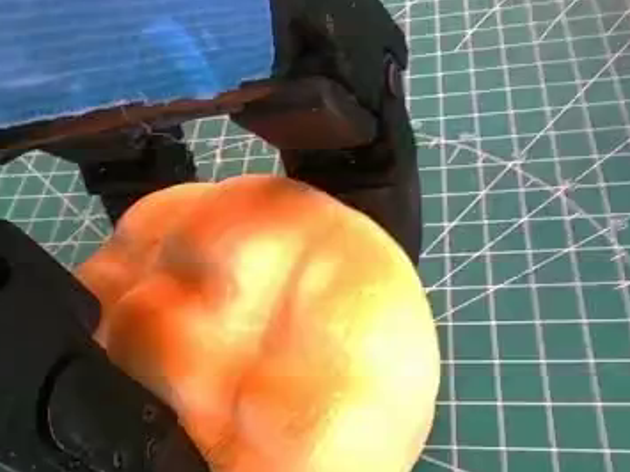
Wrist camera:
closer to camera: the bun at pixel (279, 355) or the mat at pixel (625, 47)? The bun
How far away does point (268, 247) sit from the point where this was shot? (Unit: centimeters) Approximately 11.9 cm
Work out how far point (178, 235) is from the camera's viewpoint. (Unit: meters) Approximately 0.119 m
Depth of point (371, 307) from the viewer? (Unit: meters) Approximately 0.118 m
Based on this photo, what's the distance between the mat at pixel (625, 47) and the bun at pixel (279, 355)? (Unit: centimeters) Approximately 15.3 cm
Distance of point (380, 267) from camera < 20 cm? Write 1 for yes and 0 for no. 1
